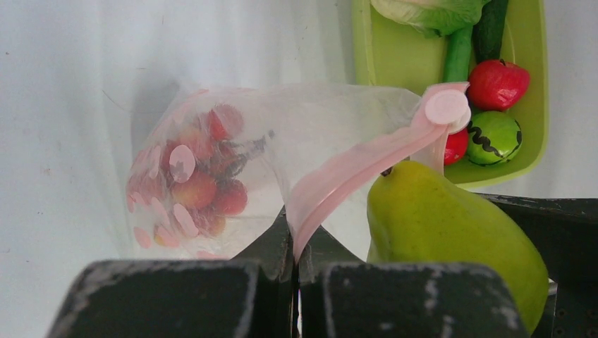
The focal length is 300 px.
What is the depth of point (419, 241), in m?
0.11
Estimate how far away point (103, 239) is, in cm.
34.6
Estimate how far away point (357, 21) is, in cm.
38.2
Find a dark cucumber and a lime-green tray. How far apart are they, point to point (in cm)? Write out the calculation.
Dark cucumber: pixel (489, 29), depth ≈ 45.3 cm
Lime-green tray: pixel (399, 58), depth ≈ 44.8 cm
Difference across the image ≈ 14.5 cm
Depth difference = 45.3 - 44.8 = 0.5 cm
Distance = sqrt(difference across the image^2 + depth difference^2) = sqrt(14.5^2 + 0.5^2) = 14.5 cm
